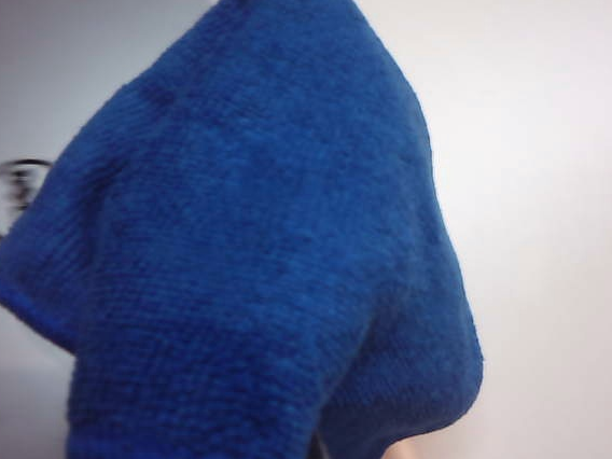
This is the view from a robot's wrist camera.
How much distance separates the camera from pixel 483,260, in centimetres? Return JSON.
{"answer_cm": 24.5}

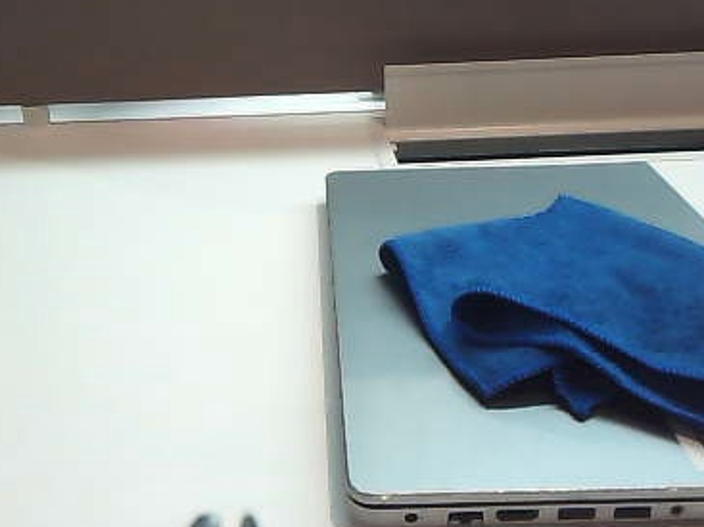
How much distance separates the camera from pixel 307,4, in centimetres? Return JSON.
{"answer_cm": 73.5}

